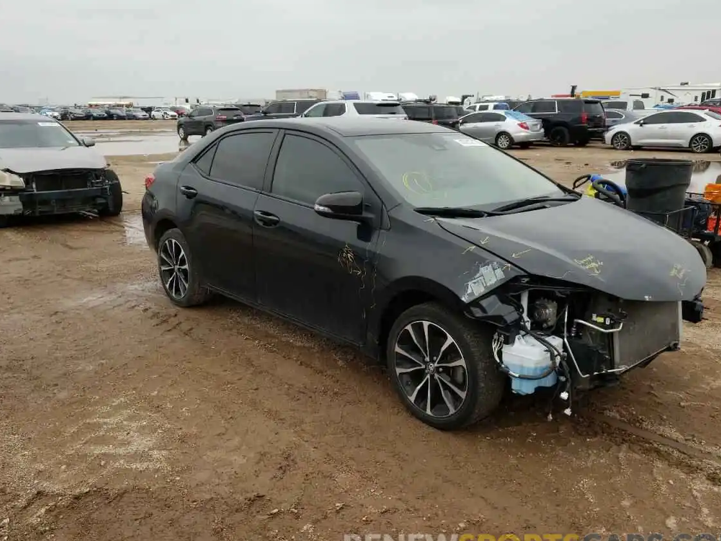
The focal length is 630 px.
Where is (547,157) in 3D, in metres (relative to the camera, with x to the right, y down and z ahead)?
(6.14, -3.74, 20.75)

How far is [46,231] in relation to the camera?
9198 mm

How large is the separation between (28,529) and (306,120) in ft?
10.5

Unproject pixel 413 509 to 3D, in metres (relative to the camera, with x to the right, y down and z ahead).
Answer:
(0.25, 1.14, 3.00)

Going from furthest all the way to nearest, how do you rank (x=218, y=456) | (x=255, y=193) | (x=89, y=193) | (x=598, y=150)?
(x=598, y=150)
(x=89, y=193)
(x=255, y=193)
(x=218, y=456)

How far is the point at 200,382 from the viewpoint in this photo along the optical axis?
4.32 meters

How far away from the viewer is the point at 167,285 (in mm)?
5883

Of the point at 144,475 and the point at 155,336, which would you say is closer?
the point at 144,475

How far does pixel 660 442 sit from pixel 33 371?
13.6ft

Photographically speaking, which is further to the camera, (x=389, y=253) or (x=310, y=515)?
(x=389, y=253)

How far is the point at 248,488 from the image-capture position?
10.4ft

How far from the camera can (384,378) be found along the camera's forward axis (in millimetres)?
4363

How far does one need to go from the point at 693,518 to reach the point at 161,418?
9.56 feet

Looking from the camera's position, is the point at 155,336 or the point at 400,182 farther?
the point at 155,336

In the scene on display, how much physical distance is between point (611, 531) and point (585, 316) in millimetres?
1043

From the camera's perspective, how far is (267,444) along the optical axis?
355 centimetres

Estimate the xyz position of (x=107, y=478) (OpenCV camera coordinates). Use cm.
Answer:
(-131, 108, 323)

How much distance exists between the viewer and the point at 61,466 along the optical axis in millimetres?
3330

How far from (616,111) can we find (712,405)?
28486 millimetres

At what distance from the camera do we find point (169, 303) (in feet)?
19.5

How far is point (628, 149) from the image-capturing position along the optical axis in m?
23.1

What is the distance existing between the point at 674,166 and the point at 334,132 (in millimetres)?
3727

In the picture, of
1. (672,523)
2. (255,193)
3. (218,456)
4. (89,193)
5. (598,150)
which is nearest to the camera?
(672,523)
